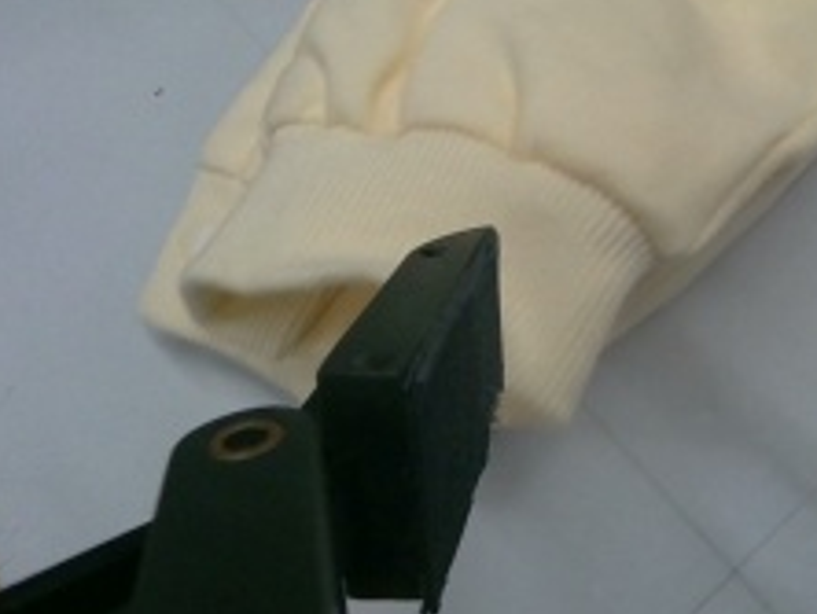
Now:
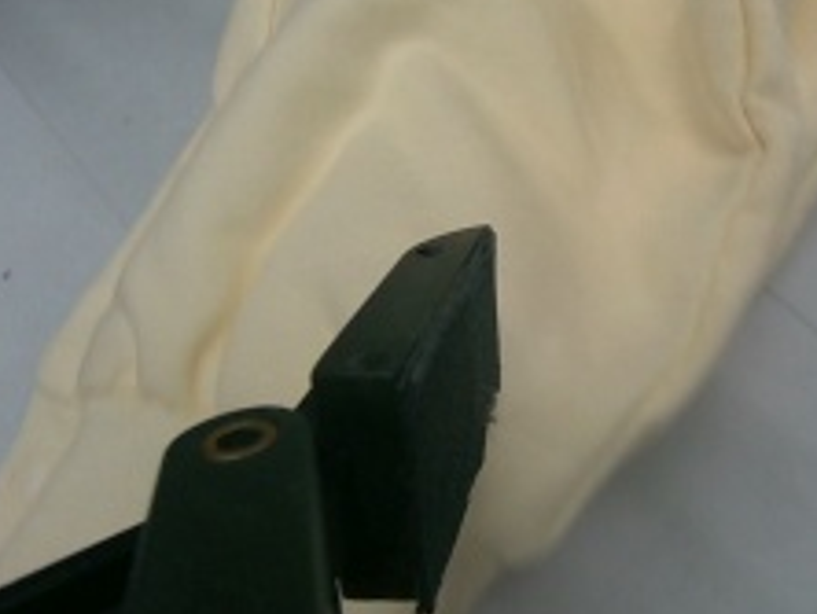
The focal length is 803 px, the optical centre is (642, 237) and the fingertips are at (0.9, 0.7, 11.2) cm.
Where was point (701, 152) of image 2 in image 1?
out of view
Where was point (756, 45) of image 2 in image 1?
out of view
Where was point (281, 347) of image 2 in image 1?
[454, 90]
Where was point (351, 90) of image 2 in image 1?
out of view
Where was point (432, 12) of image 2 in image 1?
out of view
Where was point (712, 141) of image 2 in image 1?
out of view
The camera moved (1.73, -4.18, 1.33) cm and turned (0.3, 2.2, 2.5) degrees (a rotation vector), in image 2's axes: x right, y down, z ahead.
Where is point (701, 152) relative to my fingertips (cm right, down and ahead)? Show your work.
In image 1: out of view, so can't triangulate
Depth ≈ 17.2 cm
Right of the camera = (x - centre x) · depth / focal length = (701 - 642) · 17.2 / 803 = 1.3 cm
Down from the camera = (y - centre y) · depth / focal length = (152 - 237) · 17.2 / 803 = -1.8 cm
From the fingertips = (right, down, depth) - fingertips = (1.3, -1.8, 17.2) - (0.9, 0.7, 11.2) = (0.4, -2.5, 6.0) cm
Between the fingers? no
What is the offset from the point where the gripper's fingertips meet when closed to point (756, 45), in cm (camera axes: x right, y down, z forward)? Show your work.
In image 1: out of view, so can't triangulate
Depth ≈ 16.5 cm
Right of the camera = (x - centre x) · depth / focal length = (756 - 642) · 16.5 / 803 = 2.3 cm
Down from the camera = (y - centre y) · depth / focal length = (45 - 237) · 16.5 / 803 = -3.9 cm
From the fingertips = (right, down, depth) - fingertips = (2.3, -3.9, 16.5) - (0.9, 0.7, 11.2) = (1.4, -4.6, 5.3) cm
Between the fingers? no
